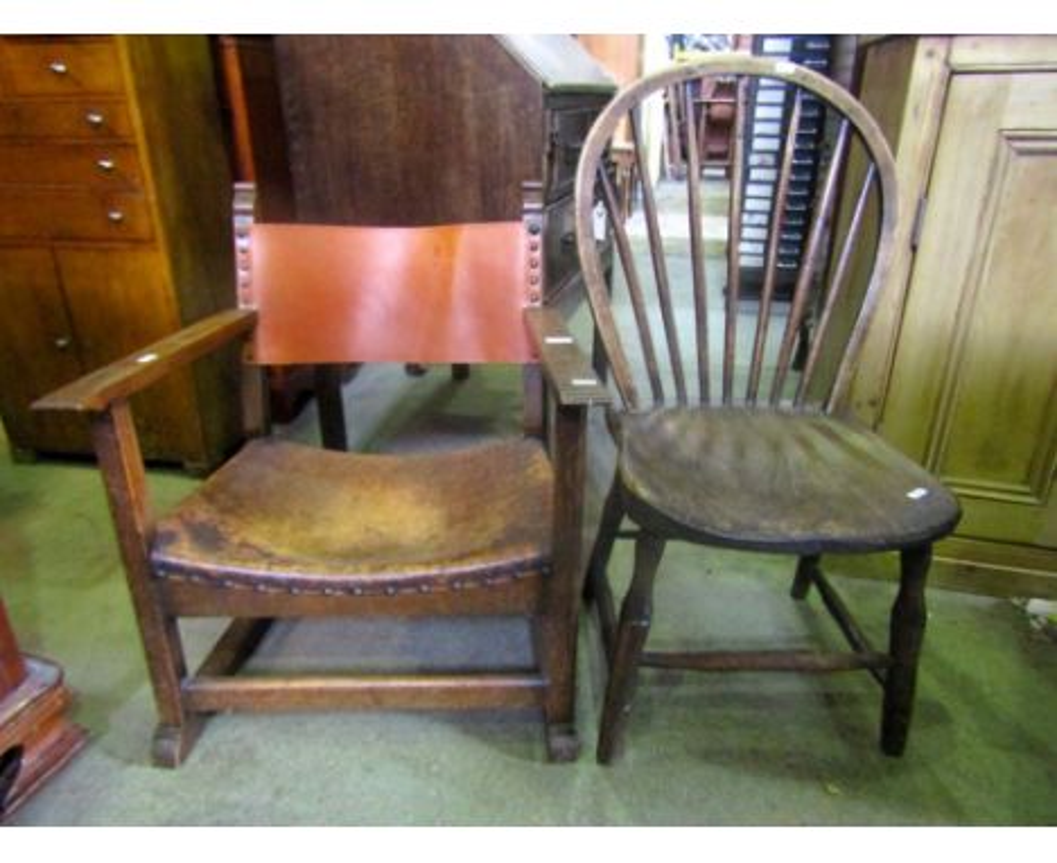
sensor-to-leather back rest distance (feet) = 4.4
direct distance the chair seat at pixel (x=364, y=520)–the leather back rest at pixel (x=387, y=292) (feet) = 1.2
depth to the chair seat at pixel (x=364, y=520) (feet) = 3.9
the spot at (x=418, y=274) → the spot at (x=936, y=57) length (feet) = 2.5
